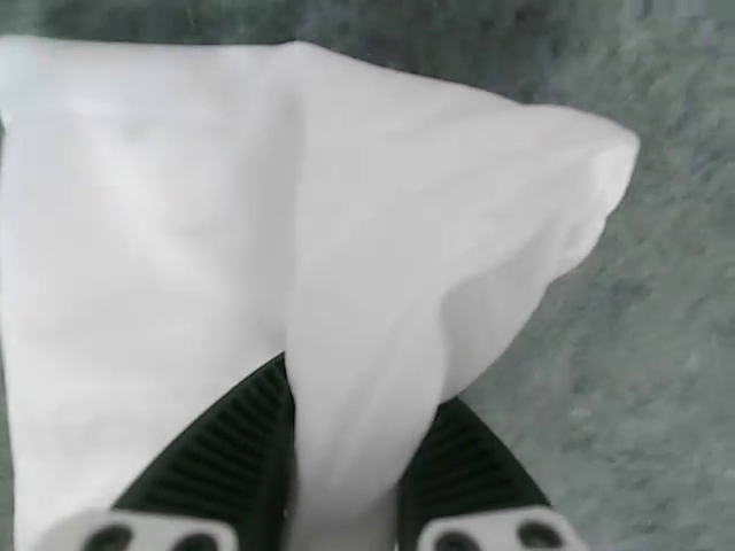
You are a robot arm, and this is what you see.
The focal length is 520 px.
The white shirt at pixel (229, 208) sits 135 mm from the camera.
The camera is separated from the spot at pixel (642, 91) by 144 mm.
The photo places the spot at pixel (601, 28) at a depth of 139 mm.
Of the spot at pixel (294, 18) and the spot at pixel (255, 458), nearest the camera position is the spot at pixel (255, 458).
